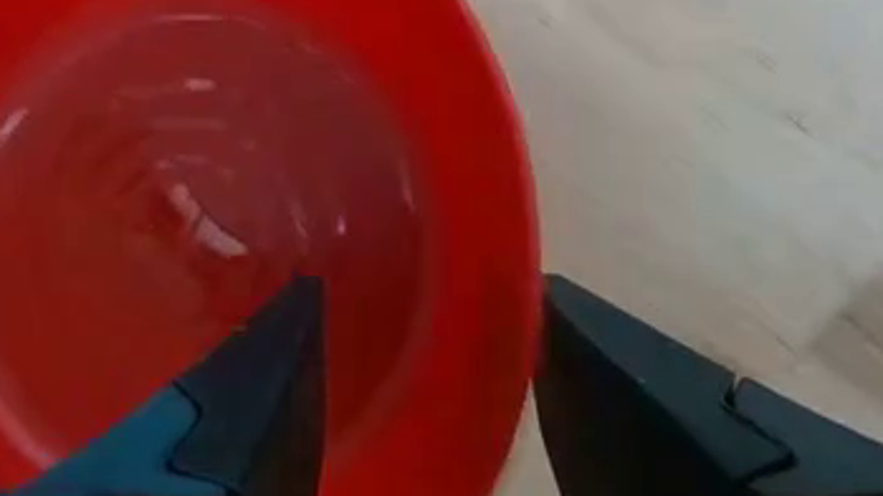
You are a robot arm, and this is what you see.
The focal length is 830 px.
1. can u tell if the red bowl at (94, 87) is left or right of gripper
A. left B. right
A.
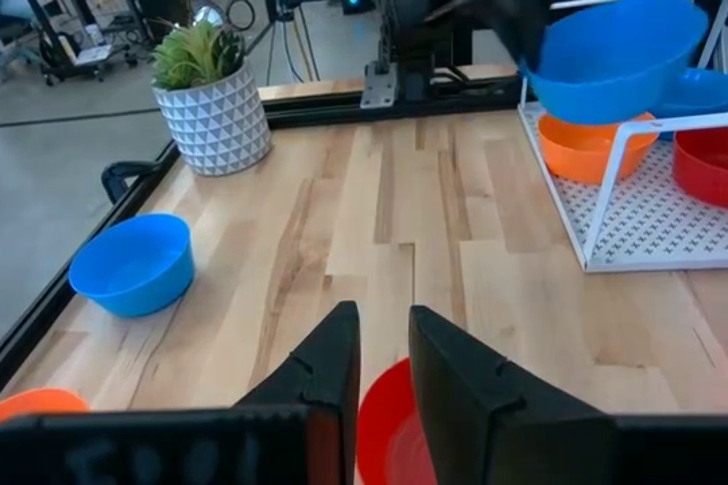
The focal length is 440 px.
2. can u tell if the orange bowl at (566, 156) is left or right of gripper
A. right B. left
A.
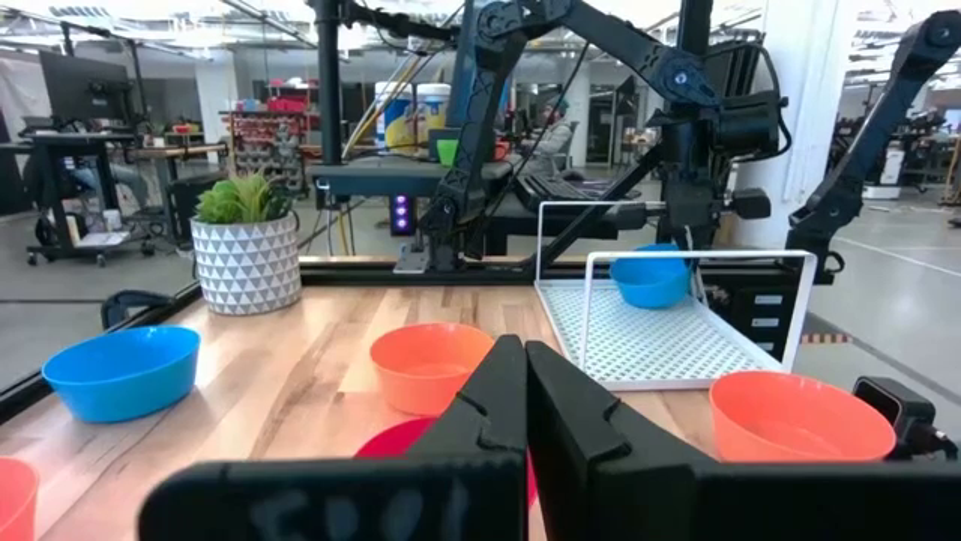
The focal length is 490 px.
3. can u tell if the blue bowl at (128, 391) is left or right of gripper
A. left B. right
A.
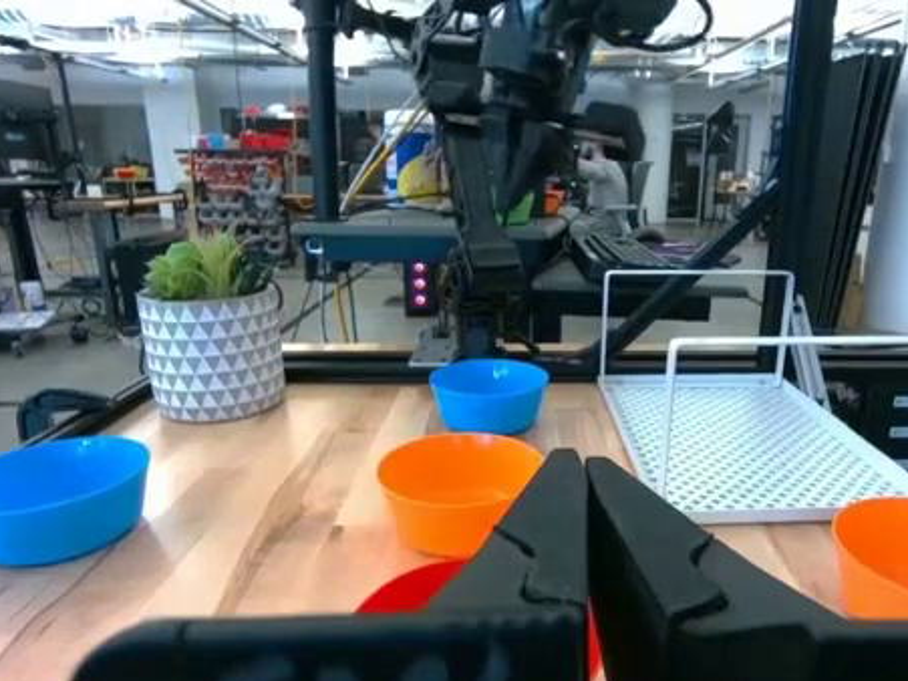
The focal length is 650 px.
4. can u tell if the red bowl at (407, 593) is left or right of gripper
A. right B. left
B.
